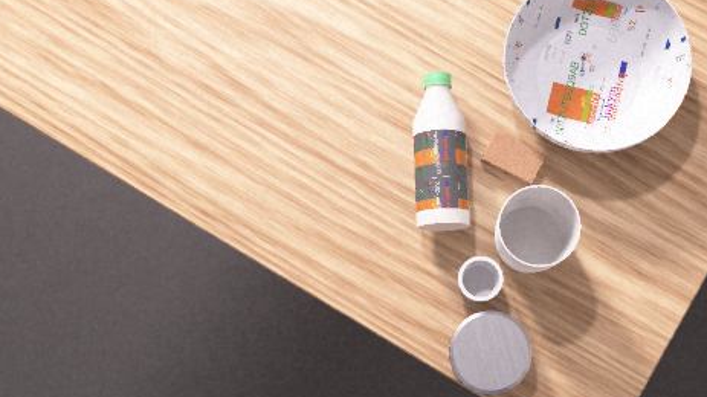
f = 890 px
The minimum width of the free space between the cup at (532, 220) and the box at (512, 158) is 2cm.
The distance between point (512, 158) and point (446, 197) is 10cm.
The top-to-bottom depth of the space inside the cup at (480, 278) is 4cm.
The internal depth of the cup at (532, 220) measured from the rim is 9cm.
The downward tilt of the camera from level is 78 deg.
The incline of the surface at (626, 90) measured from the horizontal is 0 deg.
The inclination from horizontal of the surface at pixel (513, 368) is 1 deg.
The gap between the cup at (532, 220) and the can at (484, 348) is 5cm.
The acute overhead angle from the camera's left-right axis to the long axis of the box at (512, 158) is 28 deg.
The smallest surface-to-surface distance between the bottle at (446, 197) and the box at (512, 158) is 2cm.
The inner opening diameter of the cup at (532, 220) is 8cm.
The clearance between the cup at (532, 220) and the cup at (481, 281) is 1cm.
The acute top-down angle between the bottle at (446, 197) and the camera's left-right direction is 89 deg.
